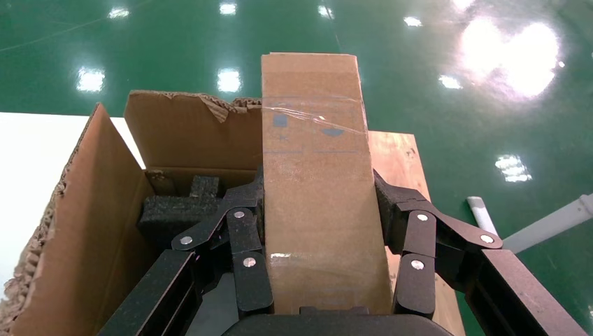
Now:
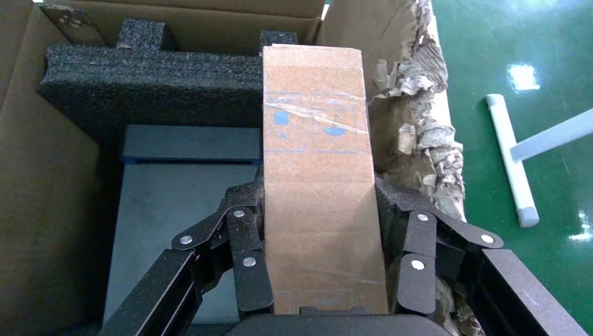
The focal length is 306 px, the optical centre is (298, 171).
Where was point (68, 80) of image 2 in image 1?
[159, 219]
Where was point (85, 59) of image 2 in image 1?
[170, 205]
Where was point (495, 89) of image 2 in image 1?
[474, 193]
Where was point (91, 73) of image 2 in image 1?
[173, 214]
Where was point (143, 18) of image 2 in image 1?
[205, 175]
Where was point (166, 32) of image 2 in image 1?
[219, 184]
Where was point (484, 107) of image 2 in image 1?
[467, 208]
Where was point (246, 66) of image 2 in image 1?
hidden
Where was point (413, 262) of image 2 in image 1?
on the gripper
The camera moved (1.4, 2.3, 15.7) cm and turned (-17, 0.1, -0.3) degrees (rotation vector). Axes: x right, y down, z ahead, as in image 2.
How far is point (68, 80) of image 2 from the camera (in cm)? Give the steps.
Match in image 1: (159, 219)
Lens distortion: small
With the camera's turn undone = (159, 219) rotated by (17, -0.1, 0.3) degrees = (159, 127)
Disparity in x = 159 - 68 = 91 px
Pixels from centre = 159 - 298 = -139 px
Depth = (focal length × move right - pixels from centre × move ahead) / disparity = (306 × 1.4 - (-139) × 15.7) / 91 = (428.4 - (-2182.3)) / 91 = 2610.7 / 91 = 28.7 cm
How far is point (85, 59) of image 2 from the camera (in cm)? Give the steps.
Match in image 1: (170, 205)
Lens distortion: small
With the camera's turn undone = (170, 205) rotated by (17, -0.1, 0.3) degrees = (168, 113)
Disparity in x = 168 - 85 = 83 px
Pixels from centre = 168 - 298 = -130 px
Depth = (focal length × move right - pixels from centre × move ahead) / disparity = (306 × 1.4 - (-130) × 15.7) / 83 = (428.4 - (-2041)) / 83 = 2469.4 / 83 = 29.8 cm
